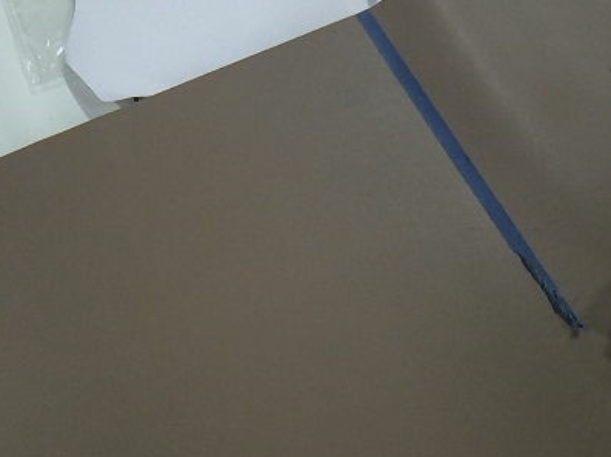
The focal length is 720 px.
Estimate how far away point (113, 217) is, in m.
0.434
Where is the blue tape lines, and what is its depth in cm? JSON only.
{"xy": [468, 170], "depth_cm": 43.8}
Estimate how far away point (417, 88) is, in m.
0.460
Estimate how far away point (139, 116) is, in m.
0.460
